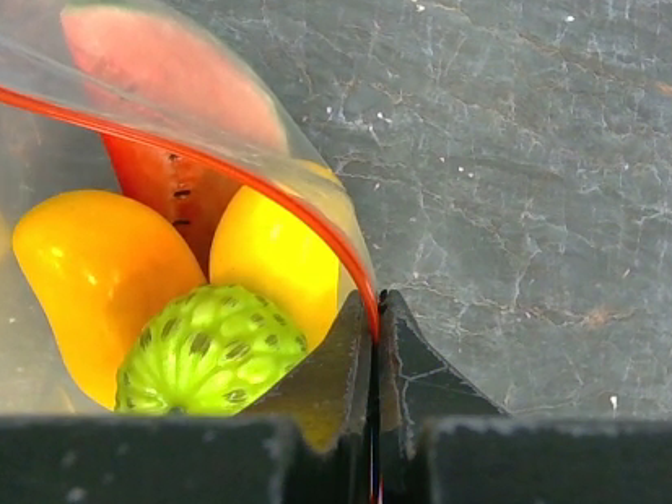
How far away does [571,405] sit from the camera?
0.40 meters

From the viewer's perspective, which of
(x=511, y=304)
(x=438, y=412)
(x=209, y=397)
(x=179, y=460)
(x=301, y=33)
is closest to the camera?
(x=179, y=460)

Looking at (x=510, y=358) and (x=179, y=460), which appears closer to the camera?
(x=179, y=460)

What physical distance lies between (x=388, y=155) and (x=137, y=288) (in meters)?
0.18

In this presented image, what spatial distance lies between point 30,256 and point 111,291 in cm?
3.4

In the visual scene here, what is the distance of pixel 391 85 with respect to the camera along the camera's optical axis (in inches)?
15.07

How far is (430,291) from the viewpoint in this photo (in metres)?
0.39

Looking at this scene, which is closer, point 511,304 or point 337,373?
point 337,373

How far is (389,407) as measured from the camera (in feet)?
0.28

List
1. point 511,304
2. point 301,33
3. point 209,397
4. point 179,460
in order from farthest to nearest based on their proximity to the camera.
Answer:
point 511,304 → point 301,33 → point 209,397 → point 179,460

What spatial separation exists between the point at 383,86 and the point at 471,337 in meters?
0.16

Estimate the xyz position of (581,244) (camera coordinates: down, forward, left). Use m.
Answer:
(-0.005, 0.407, -0.162)

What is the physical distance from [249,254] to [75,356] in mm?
80

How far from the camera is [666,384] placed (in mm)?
418

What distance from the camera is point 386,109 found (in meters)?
0.38

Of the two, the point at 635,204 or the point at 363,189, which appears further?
the point at 635,204

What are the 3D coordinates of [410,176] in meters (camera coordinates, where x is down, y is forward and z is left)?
(-0.046, 0.384, -0.046)

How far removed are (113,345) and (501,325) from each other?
237 mm

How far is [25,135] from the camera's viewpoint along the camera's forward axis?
13.48 inches

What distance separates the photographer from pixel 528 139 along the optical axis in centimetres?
40.0

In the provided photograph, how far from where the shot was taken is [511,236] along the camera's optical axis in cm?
39.7

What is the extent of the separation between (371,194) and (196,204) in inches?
4.78

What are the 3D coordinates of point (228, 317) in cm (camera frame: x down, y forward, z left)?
(2.3, 22.4, 3.7)
